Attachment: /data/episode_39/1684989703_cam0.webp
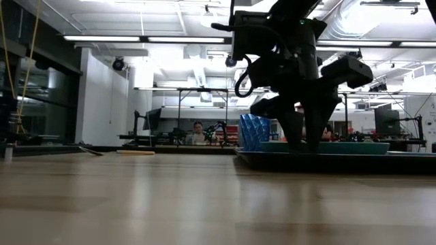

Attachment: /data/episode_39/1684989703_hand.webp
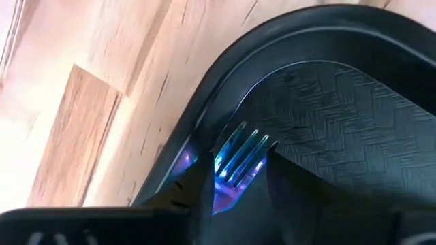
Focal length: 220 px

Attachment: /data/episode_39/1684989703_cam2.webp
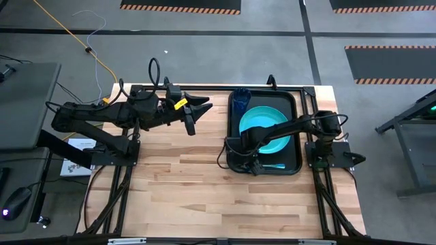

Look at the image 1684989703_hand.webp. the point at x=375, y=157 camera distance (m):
0.12
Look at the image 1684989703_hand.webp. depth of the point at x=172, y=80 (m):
0.13
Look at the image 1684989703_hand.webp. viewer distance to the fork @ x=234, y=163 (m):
0.13
